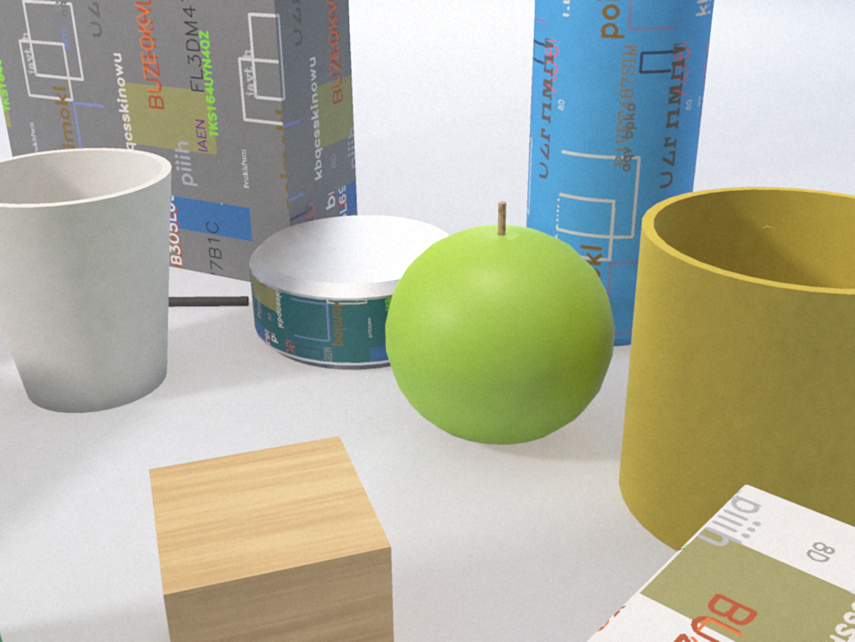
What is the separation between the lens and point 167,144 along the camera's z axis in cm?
42.6

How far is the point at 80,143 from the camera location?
450 mm

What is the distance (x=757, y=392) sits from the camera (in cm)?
22.8

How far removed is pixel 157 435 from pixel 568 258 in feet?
0.48

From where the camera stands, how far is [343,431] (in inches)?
12.48

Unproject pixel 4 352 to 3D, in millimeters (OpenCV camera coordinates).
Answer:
(-166, 12, 373)

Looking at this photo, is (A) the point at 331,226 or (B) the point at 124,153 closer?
(B) the point at 124,153

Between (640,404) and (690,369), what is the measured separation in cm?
2.6

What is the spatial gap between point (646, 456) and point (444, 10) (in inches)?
47.48

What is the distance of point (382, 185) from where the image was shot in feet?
1.89

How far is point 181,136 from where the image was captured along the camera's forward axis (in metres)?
0.42

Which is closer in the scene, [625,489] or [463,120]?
[625,489]

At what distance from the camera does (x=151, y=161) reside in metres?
0.34

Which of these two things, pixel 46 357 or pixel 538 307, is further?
pixel 46 357

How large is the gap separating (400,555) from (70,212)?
144 mm

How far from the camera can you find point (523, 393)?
275mm

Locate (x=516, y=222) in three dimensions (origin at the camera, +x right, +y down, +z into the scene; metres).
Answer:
(0.048, -0.053, 0.511)
